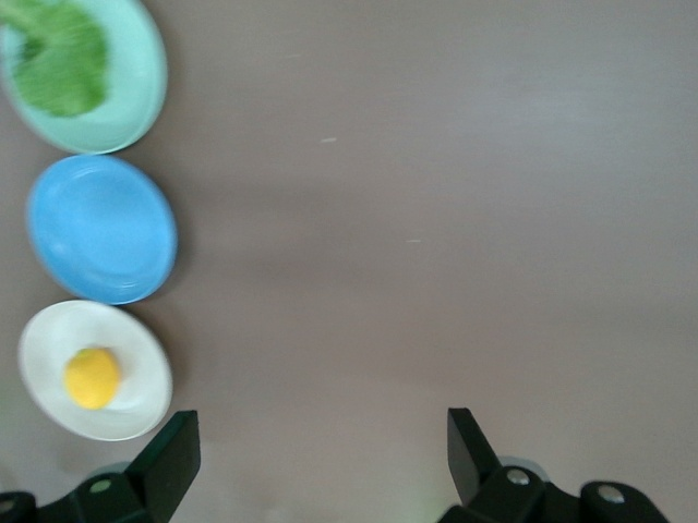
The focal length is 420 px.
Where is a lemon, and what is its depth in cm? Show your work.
Position in the image: (93, 377)
Edge pixels: (92, 348), (92, 409)
Size in the image = 409 - 348 = 61 px
Real size ~ 8.4 cm
Distance from the camera = focal length * real size / size in the image = 420 * 8.4 / 61 = 57.8 cm
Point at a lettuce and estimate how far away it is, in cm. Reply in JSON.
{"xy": [60, 49], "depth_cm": 47.9}
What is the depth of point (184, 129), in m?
0.523
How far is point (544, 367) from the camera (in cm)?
54.2
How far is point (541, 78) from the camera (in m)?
0.456
